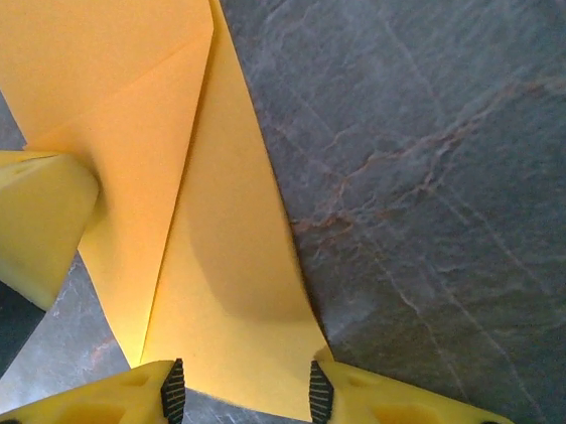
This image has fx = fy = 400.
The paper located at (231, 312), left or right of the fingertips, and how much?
Maybe 0.5 centimeters left.
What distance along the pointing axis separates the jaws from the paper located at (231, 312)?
1.6 centimeters forward.
